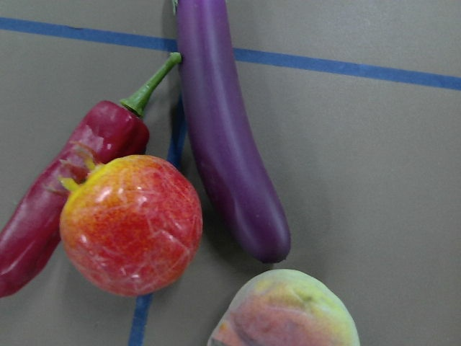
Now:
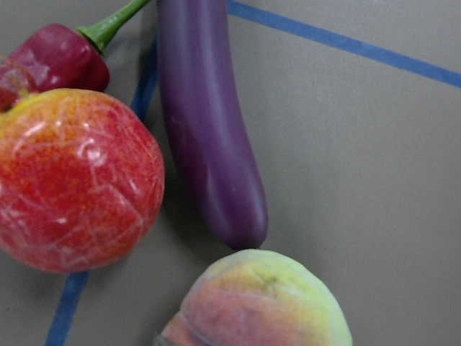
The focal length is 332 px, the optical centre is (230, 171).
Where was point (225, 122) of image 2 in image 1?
[244, 161]
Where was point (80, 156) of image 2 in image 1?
[139, 212]
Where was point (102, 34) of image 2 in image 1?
[139, 102]
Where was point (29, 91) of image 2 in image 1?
[95, 164]
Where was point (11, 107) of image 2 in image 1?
[85, 180]
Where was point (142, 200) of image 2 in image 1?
[186, 236]
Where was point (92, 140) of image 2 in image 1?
[145, 199]
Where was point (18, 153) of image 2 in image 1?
[97, 217]
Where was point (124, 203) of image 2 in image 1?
[174, 241]
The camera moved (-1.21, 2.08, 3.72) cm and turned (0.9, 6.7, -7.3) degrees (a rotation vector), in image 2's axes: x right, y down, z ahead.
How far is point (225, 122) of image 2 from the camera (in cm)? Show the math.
Match in image 1: (244, 161)
Lens distortion: small
Corrected for the turn = (244, 161) rotated by (-0.9, -6.7, 7.3) degrees = (206, 166)
Disparity in y = 166 − 122 = 44 px
Pixels from centre = 166 − 171 = -5 px
Depth = (focal length × move down − pixels from centre × move ahead) ÷ disparity = (332 × 2.08 − (-5) × 3.72) ÷ 44 = (690.56 − (-18.6)) ÷ 44 = 709.16 ÷ 44 = 16.1 cm
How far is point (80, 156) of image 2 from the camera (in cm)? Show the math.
Match in image 1: (139, 212)
Lens distortion: small
Corrected for the turn = (139, 212) rotated by (-0.9, -6.7, 7.3) degrees = (90, 204)
Disparity in y = 204 − 156 = 48 px
Pixels from centre = 204 − 171 = 33 px
Depth = (focal length × move down − pixels from centre × move ahead) ÷ disparity = (332 × 2.08 − 33 × 3.72) ÷ 48 = (690.56 − 122.76) ÷ 48 = 567.8 ÷ 48 = 11.8 cm
